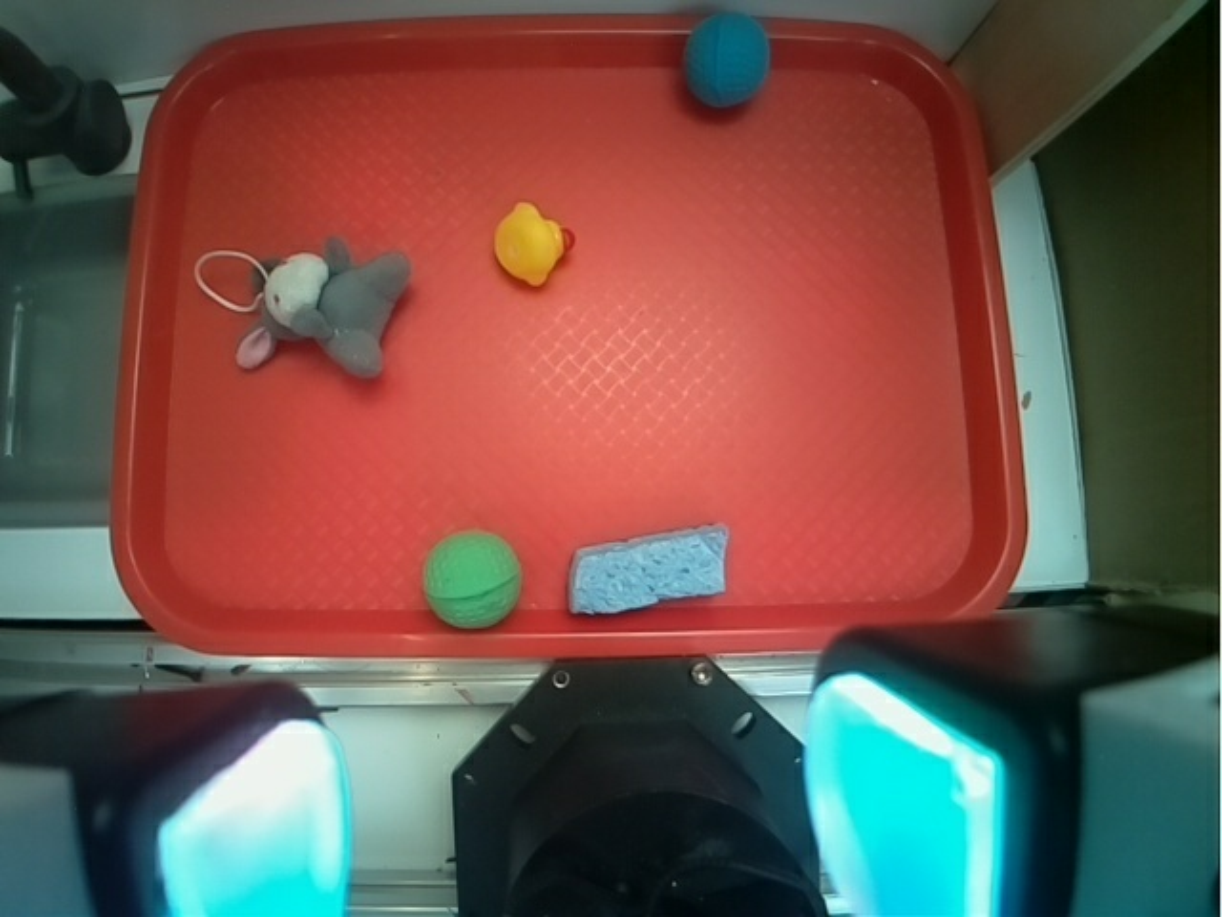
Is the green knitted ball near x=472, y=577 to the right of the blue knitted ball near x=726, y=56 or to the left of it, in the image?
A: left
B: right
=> A
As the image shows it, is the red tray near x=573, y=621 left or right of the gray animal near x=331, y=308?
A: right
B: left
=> A
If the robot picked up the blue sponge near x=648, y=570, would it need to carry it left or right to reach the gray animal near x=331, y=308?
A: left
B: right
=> A
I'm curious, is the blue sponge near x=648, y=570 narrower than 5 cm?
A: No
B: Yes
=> B
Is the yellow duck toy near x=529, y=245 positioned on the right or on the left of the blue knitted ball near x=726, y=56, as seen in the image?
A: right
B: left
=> B
